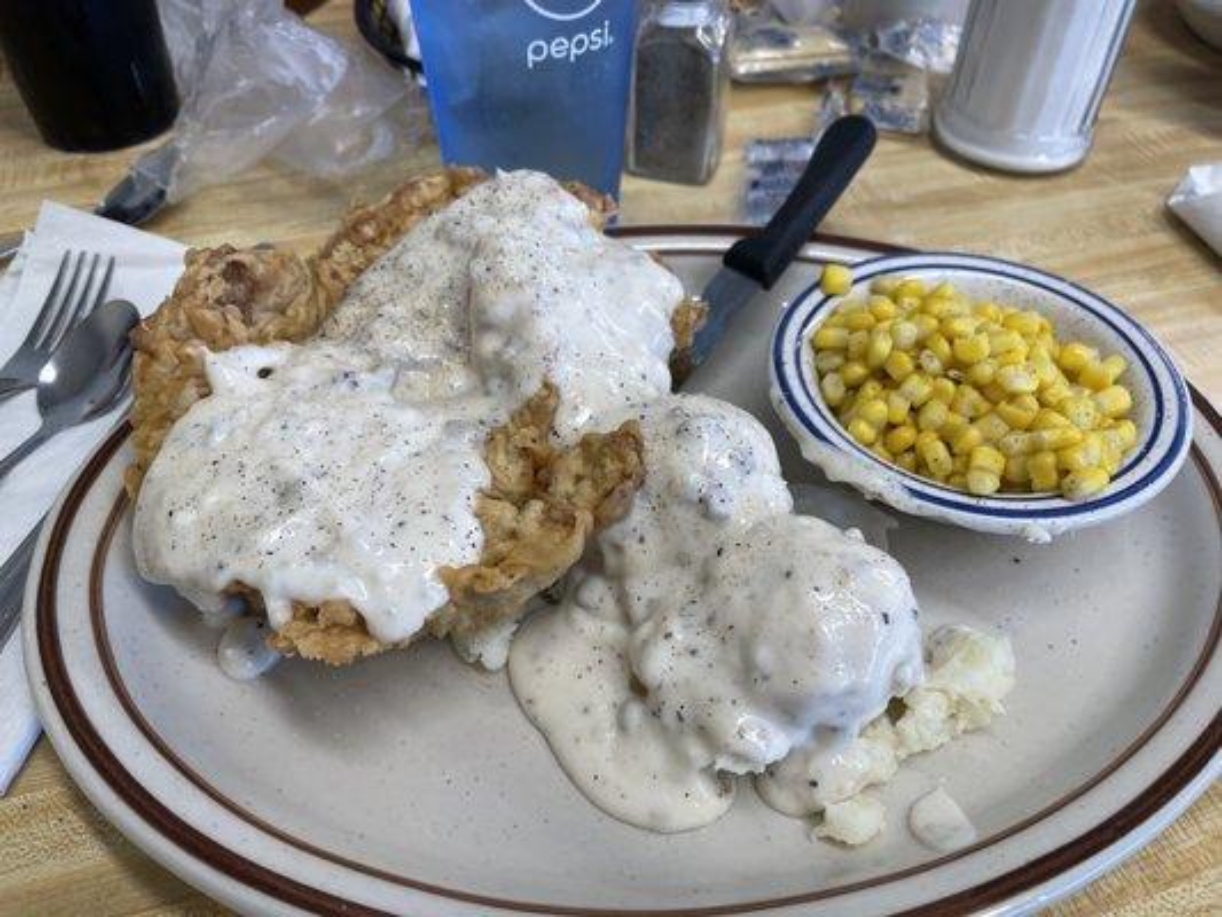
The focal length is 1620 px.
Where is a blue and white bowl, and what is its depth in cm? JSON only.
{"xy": [959, 505], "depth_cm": 44.0}
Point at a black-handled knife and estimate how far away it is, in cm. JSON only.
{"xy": [782, 232], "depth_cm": 52.6}
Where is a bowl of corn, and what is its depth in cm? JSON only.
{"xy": [977, 393], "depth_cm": 47.0}
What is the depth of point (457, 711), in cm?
43.2
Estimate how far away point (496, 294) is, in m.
0.46
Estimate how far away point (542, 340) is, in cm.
44.8
